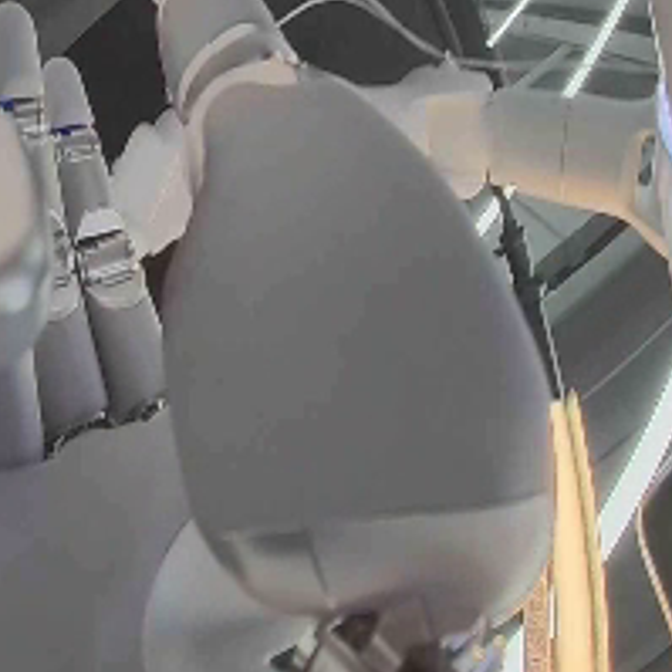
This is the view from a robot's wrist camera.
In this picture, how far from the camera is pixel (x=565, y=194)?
43.9cm
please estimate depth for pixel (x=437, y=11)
66.7cm
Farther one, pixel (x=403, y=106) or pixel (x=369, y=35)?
Pixel (x=369, y=35)
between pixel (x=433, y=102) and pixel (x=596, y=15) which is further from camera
Pixel (x=596, y=15)
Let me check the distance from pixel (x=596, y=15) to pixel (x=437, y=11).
414.4cm
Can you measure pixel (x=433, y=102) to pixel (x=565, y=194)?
15.6cm
